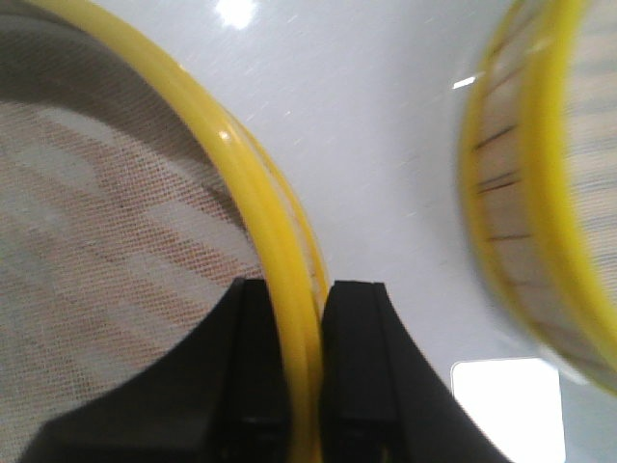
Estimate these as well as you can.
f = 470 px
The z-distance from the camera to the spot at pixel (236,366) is 82 millimeters.
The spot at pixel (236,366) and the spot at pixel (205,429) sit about 18 millimeters from each other.
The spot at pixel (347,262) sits 200 millimeters from the camera.
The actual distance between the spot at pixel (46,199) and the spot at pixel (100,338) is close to 50 millimeters.
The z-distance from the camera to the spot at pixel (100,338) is 153 millimeters.
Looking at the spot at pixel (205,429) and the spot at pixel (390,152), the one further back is the spot at pixel (390,152).
